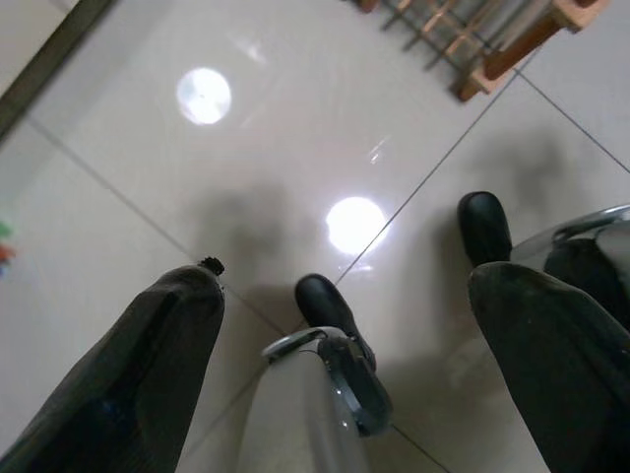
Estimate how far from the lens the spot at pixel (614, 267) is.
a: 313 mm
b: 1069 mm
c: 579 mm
a
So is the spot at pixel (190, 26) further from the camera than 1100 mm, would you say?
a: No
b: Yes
a
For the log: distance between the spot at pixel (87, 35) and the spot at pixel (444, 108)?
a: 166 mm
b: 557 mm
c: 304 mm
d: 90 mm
b
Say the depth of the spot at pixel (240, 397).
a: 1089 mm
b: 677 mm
b
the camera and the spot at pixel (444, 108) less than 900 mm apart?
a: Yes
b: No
a
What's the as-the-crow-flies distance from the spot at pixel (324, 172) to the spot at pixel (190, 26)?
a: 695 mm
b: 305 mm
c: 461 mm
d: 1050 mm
b
